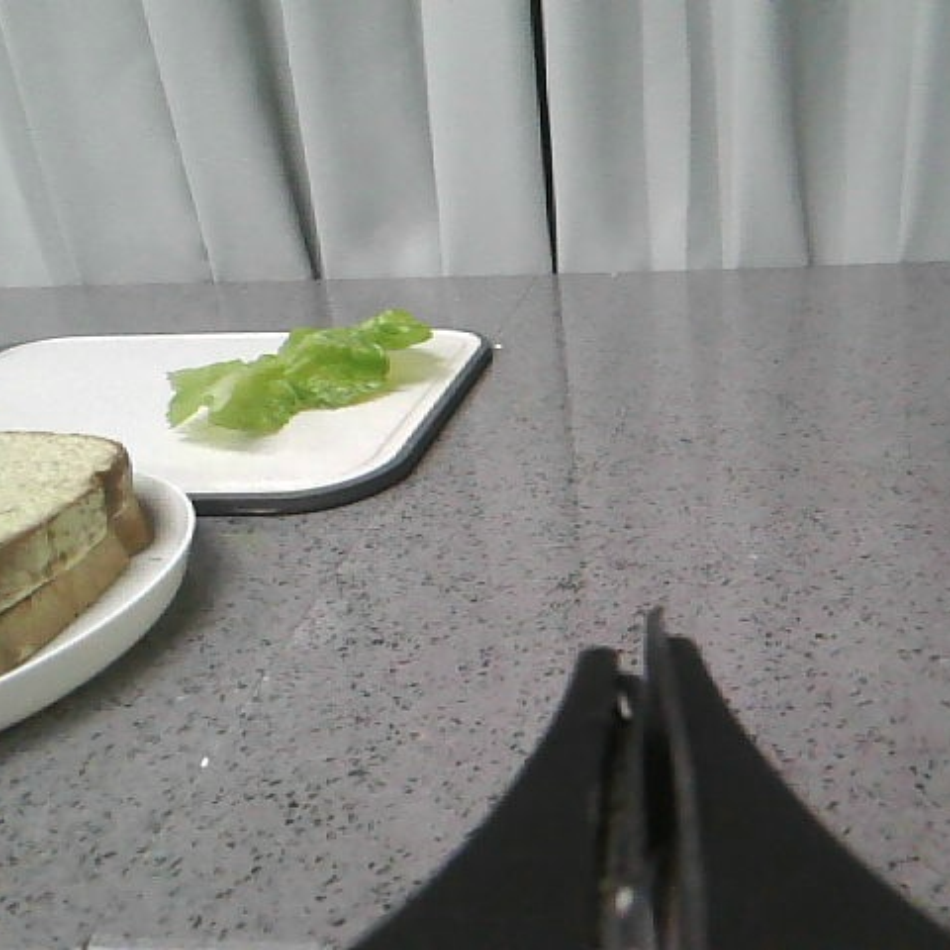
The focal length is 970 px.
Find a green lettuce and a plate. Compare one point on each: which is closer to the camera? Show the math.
Green lettuce: at (335, 367), depth: about 50.0 cm
Plate: at (127, 608), depth: about 28.7 cm
Compare the depths: 28.7 < 50.0
Answer: plate
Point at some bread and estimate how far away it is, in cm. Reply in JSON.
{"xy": [70, 525], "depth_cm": 31.2}
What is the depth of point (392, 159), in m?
0.76
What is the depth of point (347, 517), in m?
0.39
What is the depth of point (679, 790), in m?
0.08
